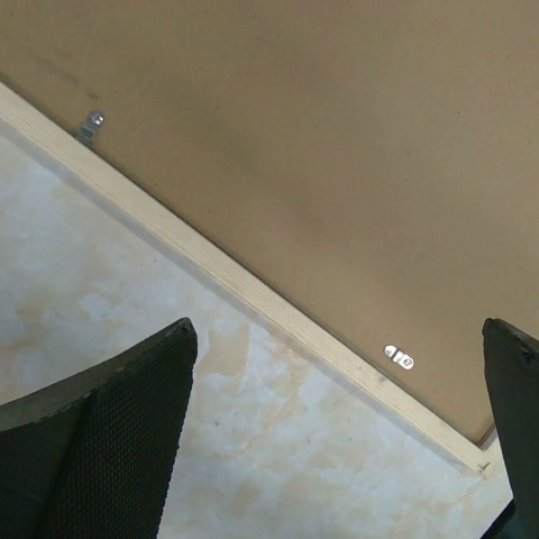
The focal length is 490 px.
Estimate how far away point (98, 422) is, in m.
0.088
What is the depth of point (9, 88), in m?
0.246
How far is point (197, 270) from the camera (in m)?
0.290
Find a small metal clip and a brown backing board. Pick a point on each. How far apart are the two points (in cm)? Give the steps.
Small metal clip: pixel (92, 124), depth ≈ 25.9 cm
Brown backing board: pixel (410, 151), depth ≈ 30.1 cm
Difference in the image plane ≈ 17.7 cm
Depth difference = 30.1 - 25.9 = 4.2 cm
Straight-line distance = sqrt(difference in the image plane^2 + depth difference^2) = sqrt(17.7^2 + 4.2^2) = 18.2 cm
